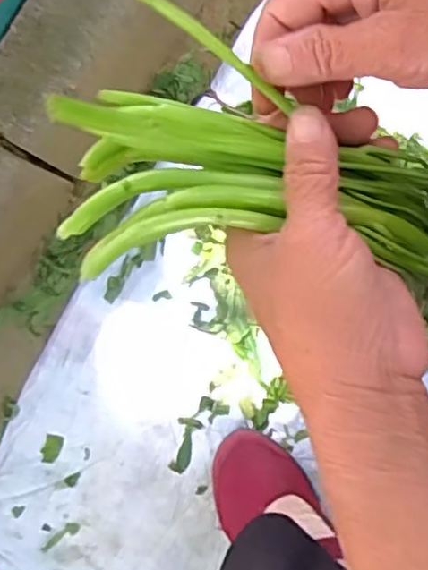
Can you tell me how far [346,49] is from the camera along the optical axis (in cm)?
21.6

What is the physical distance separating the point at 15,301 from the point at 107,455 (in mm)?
190

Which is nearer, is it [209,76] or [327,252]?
[327,252]

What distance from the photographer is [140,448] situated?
0.702m

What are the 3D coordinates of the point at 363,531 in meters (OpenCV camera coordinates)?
(0.050, 0.078, 0.221)

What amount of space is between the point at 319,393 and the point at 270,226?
2.58 inches

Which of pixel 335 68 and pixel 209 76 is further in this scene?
pixel 209 76

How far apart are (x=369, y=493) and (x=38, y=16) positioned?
0.544 m

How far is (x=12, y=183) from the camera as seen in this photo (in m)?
0.595

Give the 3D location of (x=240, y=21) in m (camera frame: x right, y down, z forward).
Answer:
(0.030, -0.325, 0.717)

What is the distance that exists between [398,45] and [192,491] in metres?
0.580

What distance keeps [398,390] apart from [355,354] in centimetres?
2.5

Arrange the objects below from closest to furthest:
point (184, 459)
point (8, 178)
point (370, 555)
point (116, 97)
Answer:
point (370, 555), point (116, 97), point (8, 178), point (184, 459)

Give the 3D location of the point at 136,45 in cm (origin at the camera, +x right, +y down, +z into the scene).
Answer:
(-8.3, -25.1, 62.3)

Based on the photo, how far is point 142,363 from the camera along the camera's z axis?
0.703m

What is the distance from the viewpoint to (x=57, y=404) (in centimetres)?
71.7

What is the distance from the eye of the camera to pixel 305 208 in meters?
0.227

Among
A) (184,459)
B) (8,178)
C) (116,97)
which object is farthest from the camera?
(184,459)

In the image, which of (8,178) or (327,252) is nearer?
(327,252)

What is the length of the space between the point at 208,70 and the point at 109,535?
19.78 inches

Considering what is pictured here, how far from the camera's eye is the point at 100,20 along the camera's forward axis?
0.586 metres

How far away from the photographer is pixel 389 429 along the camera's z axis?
0.227m

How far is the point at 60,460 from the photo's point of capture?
28.36 inches
